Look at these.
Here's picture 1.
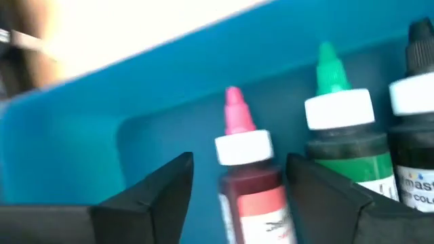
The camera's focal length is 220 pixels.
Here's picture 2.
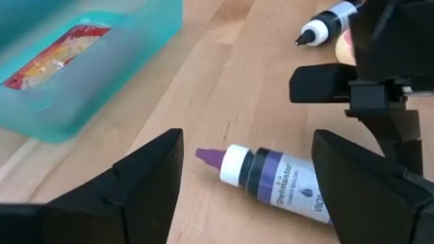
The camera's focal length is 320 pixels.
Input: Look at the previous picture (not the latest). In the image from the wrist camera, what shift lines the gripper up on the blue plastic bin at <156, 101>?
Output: You'd go 4.8 cm left and 2.3 cm up.
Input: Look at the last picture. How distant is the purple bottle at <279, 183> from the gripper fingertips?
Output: approx 10.7 cm
